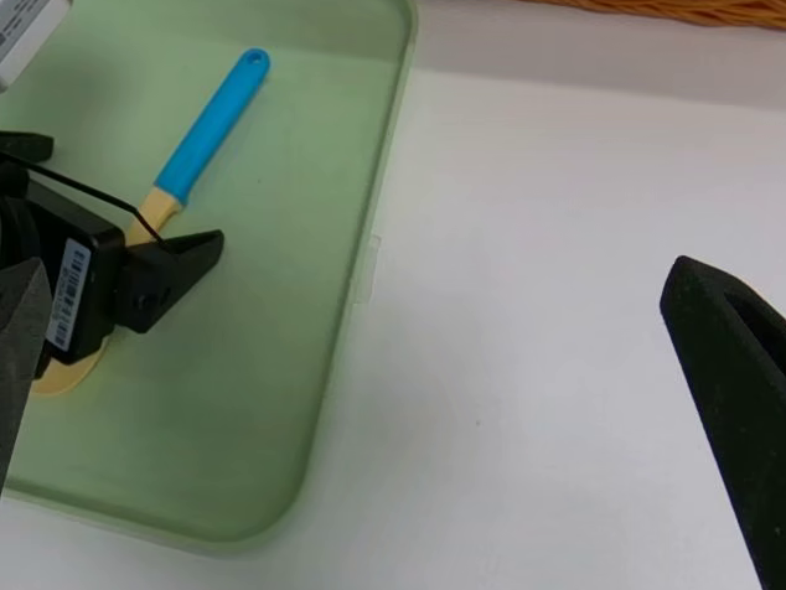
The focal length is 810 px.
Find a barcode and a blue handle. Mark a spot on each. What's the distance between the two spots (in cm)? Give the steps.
Barcode: at (76, 255), depth: about 26.7 cm
Blue handle: at (220, 117), depth: about 34.9 cm
Gap across the image: about 7.8 cm
Depth gap = 34.9 - 26.7 = 8.2 cm
Distance = sqrt(gap across the image^2 + depth gap^2) = sqrt(7.8^2 + 8.2^2) = 11.3 cm
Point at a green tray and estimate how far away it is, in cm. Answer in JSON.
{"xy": [170, 448], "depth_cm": 32.1}
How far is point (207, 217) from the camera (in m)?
0.353
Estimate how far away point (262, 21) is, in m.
0.384
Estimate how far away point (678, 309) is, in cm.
11.1
